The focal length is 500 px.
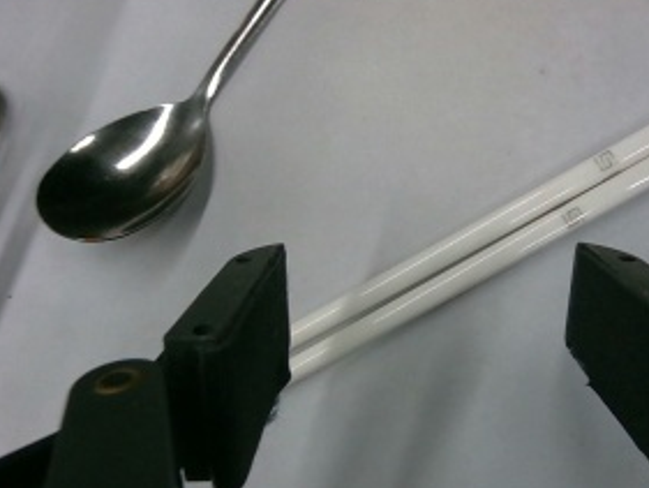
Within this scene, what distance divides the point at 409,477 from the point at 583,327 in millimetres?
68

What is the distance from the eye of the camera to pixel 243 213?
0.497 feet

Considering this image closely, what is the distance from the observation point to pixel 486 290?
5.27 inches

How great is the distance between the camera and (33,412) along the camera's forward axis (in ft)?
0.516

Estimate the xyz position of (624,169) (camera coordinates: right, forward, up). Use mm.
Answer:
(83, 129, 21)

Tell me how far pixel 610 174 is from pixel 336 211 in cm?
7.8

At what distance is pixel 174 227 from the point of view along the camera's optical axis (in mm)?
156

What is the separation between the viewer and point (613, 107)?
132 millimetres

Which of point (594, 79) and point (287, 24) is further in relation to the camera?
point (287, 24)

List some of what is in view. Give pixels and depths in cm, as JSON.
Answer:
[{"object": "polished steel spoon", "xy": [125, 167], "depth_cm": 14.1}, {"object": "white chopsticks", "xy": [502, 237], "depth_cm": 13.6}]

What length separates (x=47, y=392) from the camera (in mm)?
157

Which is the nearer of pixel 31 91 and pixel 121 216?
pixel 121 216

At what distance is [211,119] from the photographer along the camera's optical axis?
158 mm

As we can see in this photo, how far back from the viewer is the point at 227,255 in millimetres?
151

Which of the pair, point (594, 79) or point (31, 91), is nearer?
point (594, 79)

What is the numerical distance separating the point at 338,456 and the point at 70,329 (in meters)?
0.087

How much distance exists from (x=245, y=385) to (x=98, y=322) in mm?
97

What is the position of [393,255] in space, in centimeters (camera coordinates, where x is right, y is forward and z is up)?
(2.0, 14.1, -0.3)
